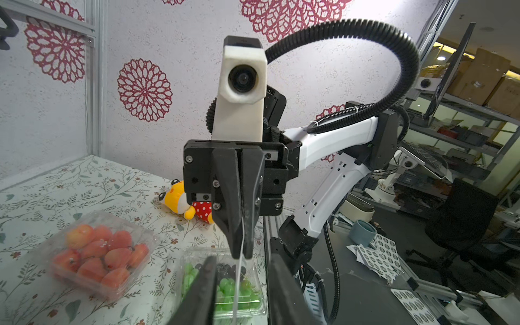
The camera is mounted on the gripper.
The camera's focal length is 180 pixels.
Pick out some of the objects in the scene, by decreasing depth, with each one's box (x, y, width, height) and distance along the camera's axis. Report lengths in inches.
- blue cup: [348, 220, 28, 27]; 27.6 in
- yellow plush toy: [159, 179, 54, 44]; 21.1 in
- plastic container of grapes: [176, 247, 90, 72]; 13.5 in
- plastic container of peaches: [34, 211, 123, 90]; 13.4 in

